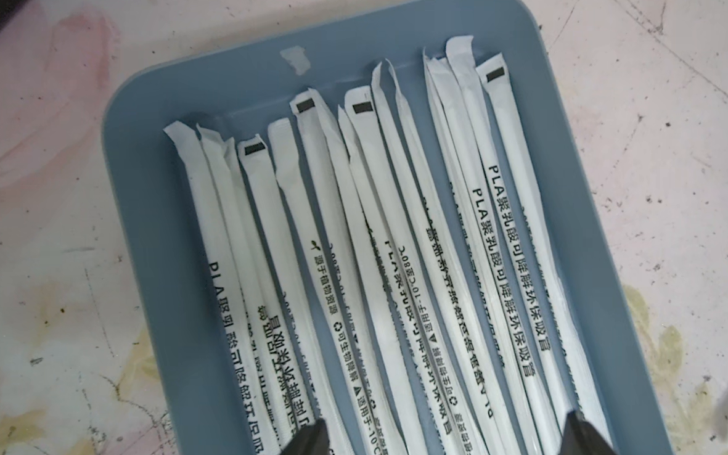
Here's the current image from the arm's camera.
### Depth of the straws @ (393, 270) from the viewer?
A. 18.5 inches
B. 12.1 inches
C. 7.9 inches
C

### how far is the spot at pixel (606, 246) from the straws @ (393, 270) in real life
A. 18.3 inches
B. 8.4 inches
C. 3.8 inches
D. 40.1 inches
C

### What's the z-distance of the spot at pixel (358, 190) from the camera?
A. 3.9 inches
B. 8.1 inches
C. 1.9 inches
B

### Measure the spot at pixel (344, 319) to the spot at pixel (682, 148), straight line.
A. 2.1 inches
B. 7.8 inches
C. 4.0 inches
B

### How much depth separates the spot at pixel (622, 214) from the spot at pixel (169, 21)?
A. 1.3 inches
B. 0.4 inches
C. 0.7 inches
A

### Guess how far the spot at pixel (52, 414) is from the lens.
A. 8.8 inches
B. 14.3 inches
A

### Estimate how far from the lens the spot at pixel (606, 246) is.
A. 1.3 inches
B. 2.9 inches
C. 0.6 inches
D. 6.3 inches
D

